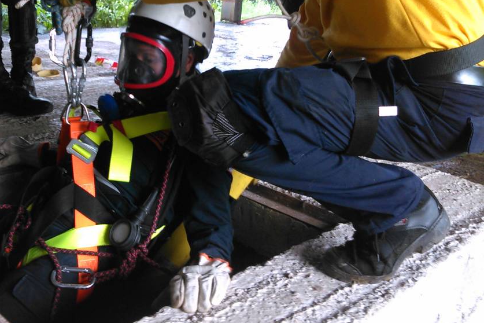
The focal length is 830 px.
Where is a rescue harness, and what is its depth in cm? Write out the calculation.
Pixel: (88, 207)
Edges: (52, 308), (161, 112)
Size in the image = √((161 − 52)² + (308 − 112)²) = 224 px
Actual size ≈ 68.0 cm
Depth = focal length × actual size / size in the image = 830 × 68.0 / 224 = 252.0 cm
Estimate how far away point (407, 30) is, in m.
2.270
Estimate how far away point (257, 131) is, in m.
2.308
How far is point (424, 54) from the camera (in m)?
2.295
